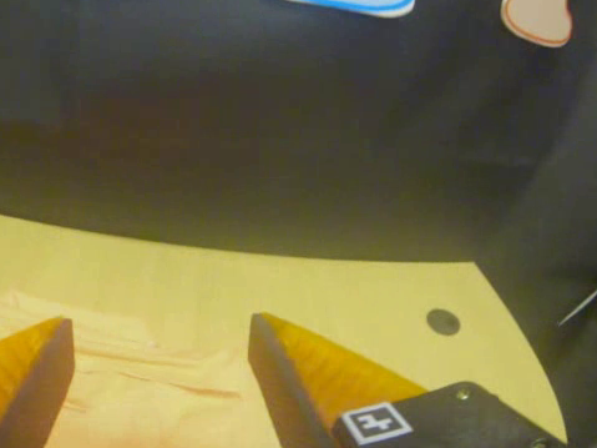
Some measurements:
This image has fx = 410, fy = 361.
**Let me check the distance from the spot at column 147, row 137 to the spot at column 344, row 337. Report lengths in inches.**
Approximately 13.1 inches.

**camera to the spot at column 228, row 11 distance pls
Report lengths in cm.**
Looks like 31.5 centimetres.

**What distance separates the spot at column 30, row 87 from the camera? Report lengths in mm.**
Maybe 320 millimetres.

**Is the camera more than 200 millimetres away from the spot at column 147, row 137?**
yes

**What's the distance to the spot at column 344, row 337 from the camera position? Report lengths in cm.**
It's roughly 44.0 centimetres from the lens.

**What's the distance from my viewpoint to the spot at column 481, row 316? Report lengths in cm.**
52.0 centimetres from the camera.

